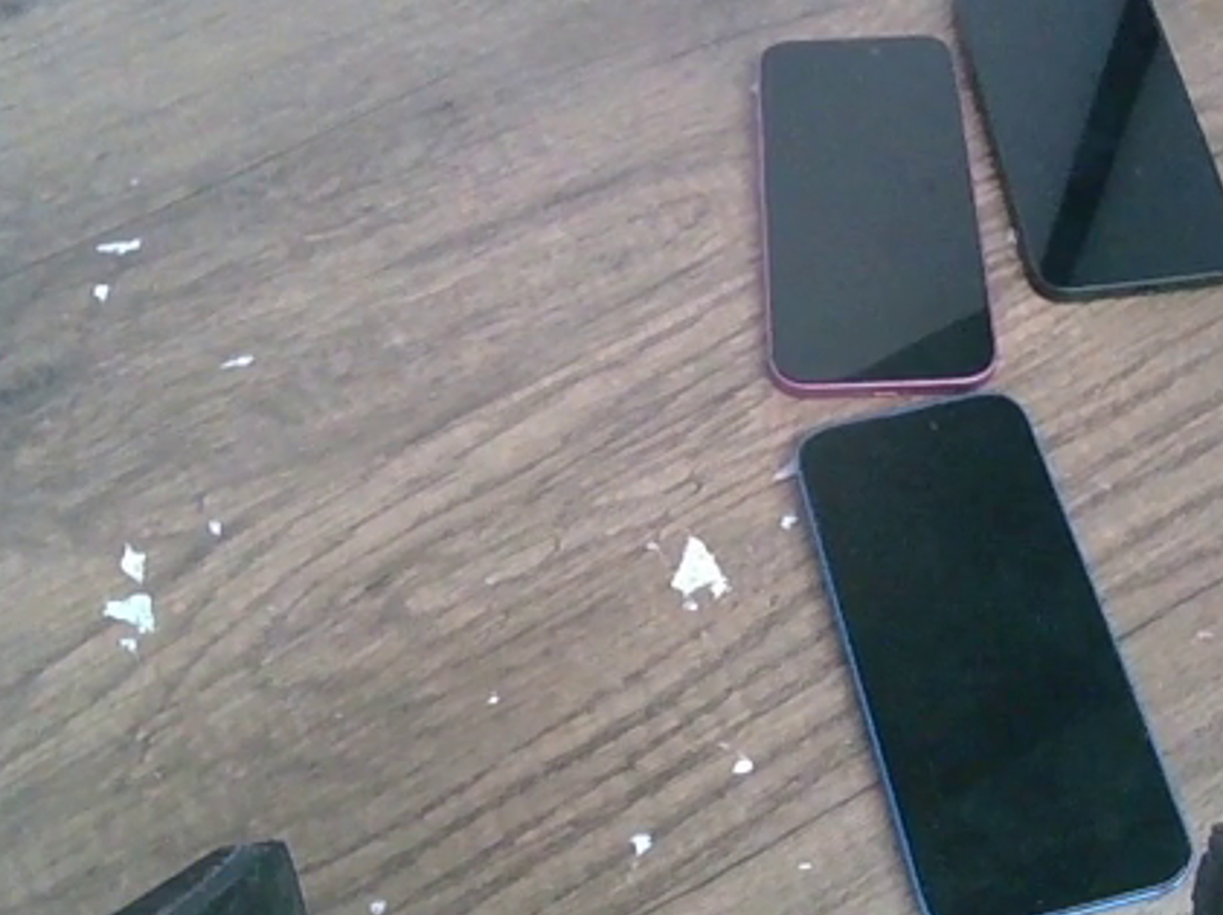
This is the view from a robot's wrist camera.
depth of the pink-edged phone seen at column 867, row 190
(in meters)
roughly 0.381 meters

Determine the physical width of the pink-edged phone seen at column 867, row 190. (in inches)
roughly 2.7 inches

